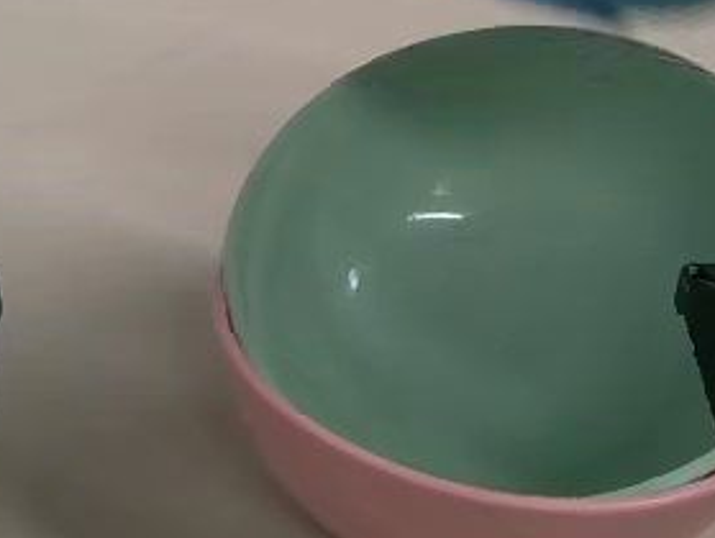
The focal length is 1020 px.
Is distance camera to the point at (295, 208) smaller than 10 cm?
no
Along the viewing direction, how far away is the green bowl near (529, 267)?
~26.1 cm
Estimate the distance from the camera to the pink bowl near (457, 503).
~17.9 cm
